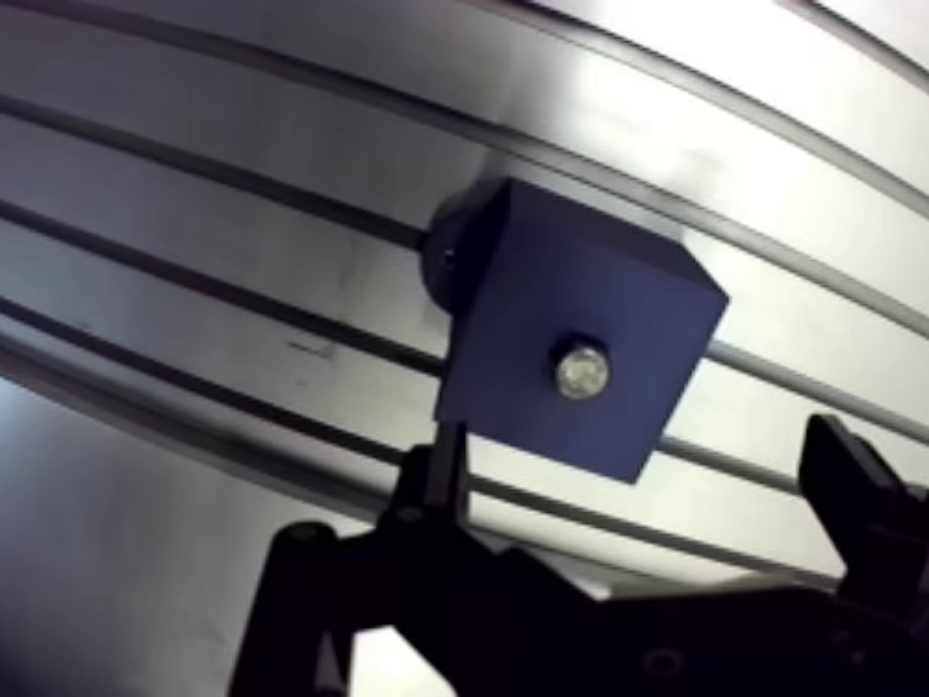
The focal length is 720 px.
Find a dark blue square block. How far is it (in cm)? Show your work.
Location: (581, 277)
Endpoints: (470, 296), (685, 382)
Size in the image = √((685 − 470)² + (382 − 296)²) = 232 px
True size ≈ 7.5 cm
Distance from the camera = focal length × true size / size in the image = 720 × 7.5 / 232 = 23.3 cm
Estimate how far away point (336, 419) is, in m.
0.313
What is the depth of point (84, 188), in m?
0.269
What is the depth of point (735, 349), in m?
0.307
